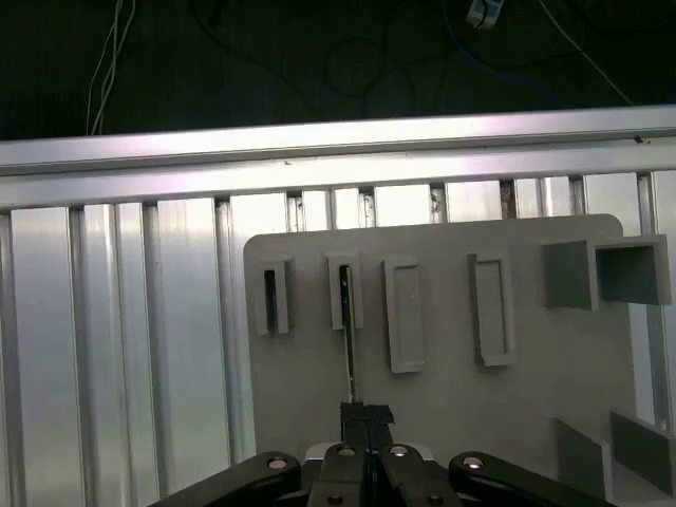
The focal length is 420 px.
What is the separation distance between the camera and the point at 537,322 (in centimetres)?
22.5

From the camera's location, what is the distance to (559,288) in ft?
0.70

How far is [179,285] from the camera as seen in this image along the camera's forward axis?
0.753ft

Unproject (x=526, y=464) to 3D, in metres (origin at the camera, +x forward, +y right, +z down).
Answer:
(0.223, 0.102, 0.110)

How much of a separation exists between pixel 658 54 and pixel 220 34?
1.15 m

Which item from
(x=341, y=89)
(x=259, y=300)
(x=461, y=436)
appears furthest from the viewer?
(x=341, y=89)

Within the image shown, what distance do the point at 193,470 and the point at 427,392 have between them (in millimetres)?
134

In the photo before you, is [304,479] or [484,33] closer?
[304,479]

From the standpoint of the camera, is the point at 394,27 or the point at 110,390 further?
the point at 394,27

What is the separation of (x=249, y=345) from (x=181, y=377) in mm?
44

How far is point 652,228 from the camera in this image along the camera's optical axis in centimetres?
23.9

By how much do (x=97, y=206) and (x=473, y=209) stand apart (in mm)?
208

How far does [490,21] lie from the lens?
3.485 feet

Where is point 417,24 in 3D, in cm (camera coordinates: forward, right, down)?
(107.3, 21.1, -60.7)

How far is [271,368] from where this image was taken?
0.22 m

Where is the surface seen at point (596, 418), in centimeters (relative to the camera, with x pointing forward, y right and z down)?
(22.4, 14.1, 8.6)

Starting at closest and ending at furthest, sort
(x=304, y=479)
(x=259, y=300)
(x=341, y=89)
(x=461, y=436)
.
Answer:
(x=304, y=479) → (x=259, y=300) → (x=461, y=436) → (x=341, y=89)

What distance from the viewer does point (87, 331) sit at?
22.9cm

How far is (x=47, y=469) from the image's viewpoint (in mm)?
225

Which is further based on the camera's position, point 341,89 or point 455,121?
point 341,89

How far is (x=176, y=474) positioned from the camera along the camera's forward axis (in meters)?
0.23

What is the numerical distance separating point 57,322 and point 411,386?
0.20 m

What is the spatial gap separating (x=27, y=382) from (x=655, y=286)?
323mm
